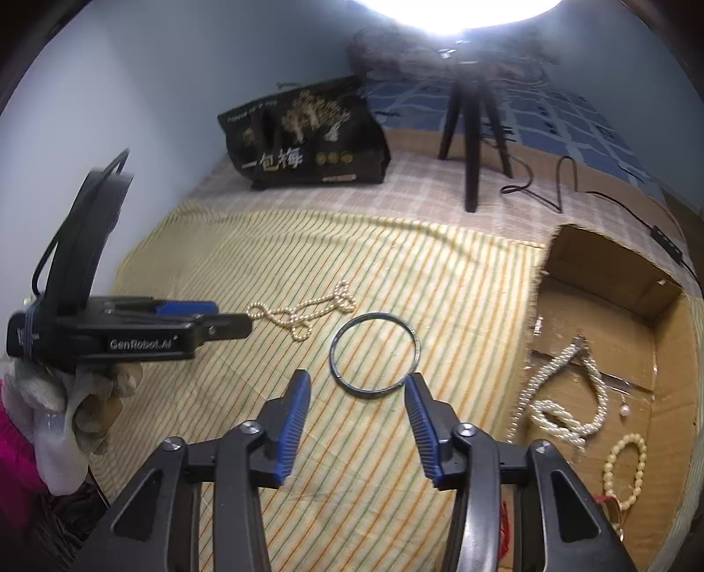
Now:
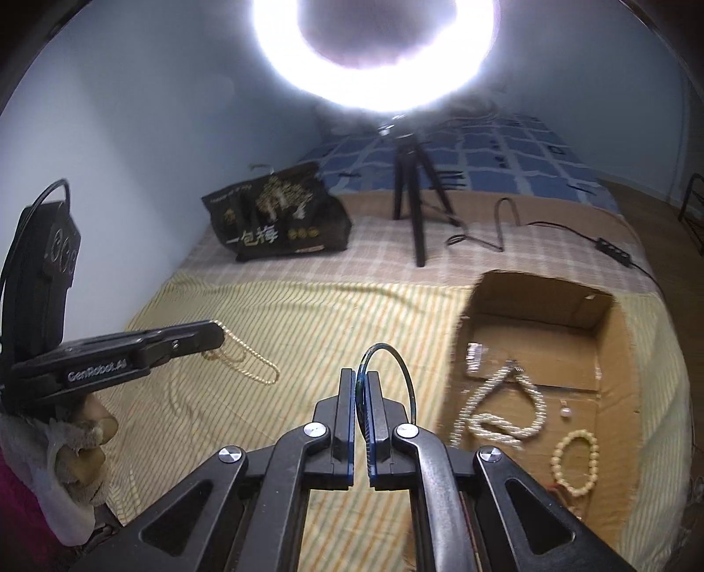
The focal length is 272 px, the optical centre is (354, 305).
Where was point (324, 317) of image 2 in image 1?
[352, 254]
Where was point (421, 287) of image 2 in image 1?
[474, 233]
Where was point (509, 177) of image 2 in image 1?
[561, 144]
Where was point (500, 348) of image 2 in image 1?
[564, 321]
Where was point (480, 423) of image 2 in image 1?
[542, 411]
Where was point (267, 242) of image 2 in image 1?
[289, 167]
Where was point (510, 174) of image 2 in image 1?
[561, 141]
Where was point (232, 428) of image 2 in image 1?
[223, 384]
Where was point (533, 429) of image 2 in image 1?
[593, 426]
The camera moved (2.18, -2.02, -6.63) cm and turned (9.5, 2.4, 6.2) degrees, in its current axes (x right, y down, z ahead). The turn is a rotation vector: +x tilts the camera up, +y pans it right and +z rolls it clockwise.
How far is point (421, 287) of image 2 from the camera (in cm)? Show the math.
Same point in image 1: (474, 233)
Lens distortion: too large to triangulate
Estimated depth ~ 33.1 cm
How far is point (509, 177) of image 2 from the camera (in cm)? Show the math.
Same point in image 1: (561, 144)
Lens distortion: too large to triangulate
Estimated depth ~ 51.2 cm
